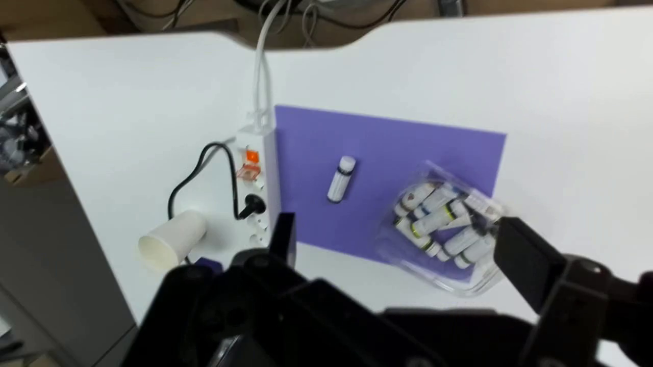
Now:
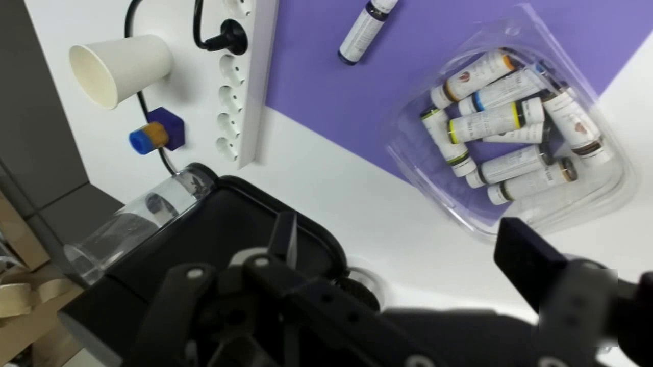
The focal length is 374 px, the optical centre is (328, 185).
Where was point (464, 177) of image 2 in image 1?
[435, 256]
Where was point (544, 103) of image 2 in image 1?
[463, 201]
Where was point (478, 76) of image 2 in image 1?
[418, 194]
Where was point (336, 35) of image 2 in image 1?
[322, 188]
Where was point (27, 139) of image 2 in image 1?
[69, 310]
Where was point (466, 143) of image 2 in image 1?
[429, 234]
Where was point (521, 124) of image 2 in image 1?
[454, 217]
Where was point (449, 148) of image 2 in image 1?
[418, 241]
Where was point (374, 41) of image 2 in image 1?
[348, 187]
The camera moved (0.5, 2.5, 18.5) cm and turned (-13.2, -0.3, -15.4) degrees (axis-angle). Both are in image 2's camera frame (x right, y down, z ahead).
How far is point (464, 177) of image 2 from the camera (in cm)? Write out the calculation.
Match in image 1: (435, 256)
Lens distortion: small
Corrected for the turn = (435, 256) rotated by (13.2, 0.3, 15.4) degrees = (424, 195)
Shift in x = 424 - 464 = -40 px
Pixels from centre = 424 - 328 = 96 px
Depth = (focal length * move right - pixels from centre * move ahead) / shift = (374 * 0.5 - 96 * 18.5) / (-40) = (187 - 1776) / (-40) = -1589 / (-40) = 39.7 cm
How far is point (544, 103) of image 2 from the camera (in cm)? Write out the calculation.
Match in image 1: (463, 201)
Lens distortion: small
Corrected for the turn = (463, 201) rotated by (13.2, 0.3, 15.4) degrees = (468, 151)
Shift in x = 468 - 544 = -76 px
Pixels from centre = 468 - 328 = 140 px
Depth = (focal length * move right - pixels from centre * move ahead) / shift = (374 * 0.5 - 140 * 18.5) / (-76) = (187 - 2590) / (-76) = -2403 / (-76) = 31.6 cm
